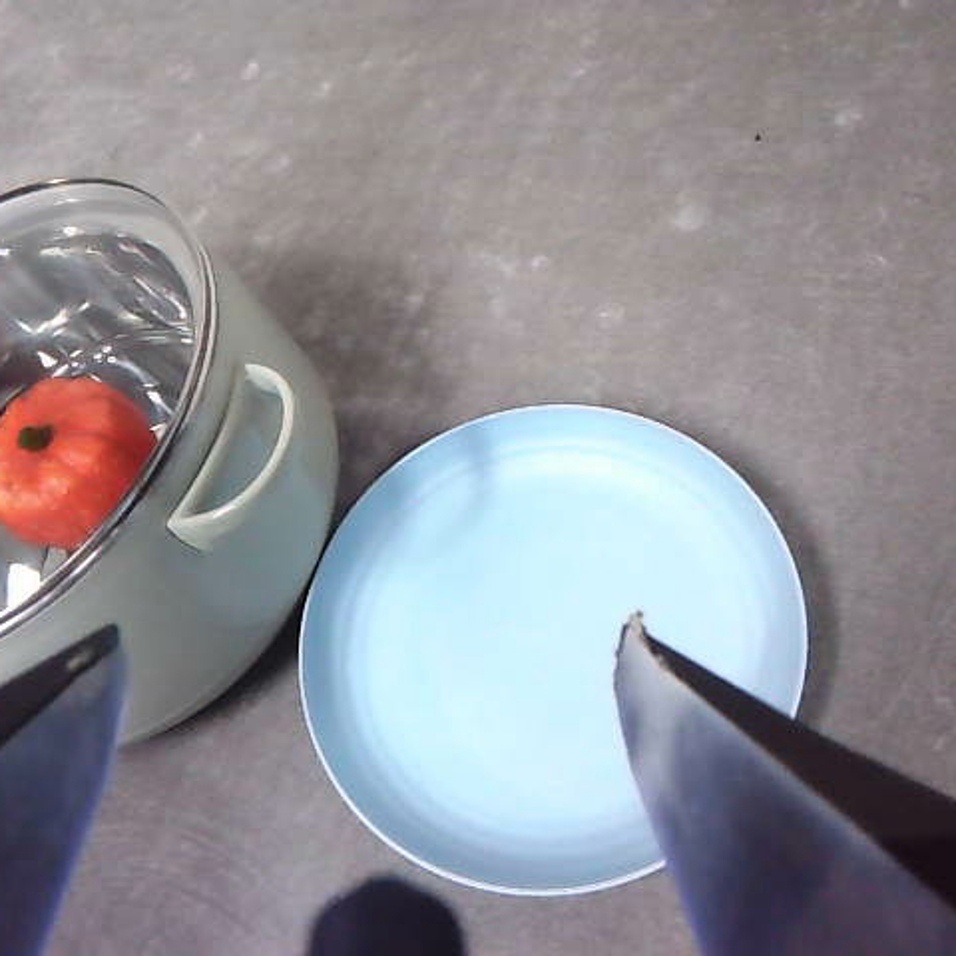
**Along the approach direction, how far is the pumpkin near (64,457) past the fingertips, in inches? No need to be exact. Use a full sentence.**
The forward offset of the pumpkin near (64,457) from the gripper's fingertips along the approach axis is 10 inches.

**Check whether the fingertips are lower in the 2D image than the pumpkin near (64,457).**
Yes.

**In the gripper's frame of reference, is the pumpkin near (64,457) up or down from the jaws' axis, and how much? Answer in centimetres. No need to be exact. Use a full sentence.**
The TCP, moving up or down in the gripper's frame to center on the pumpkin near (64,457), needs to go 6 centimetres down.

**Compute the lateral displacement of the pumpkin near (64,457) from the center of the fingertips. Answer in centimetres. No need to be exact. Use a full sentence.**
Taken left-right from the claw, the pumpkin near (64,457) is located 13 centimetres left.

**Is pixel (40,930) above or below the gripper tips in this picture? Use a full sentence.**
Pixel (40,930) appears below the gripper tips in the picture.

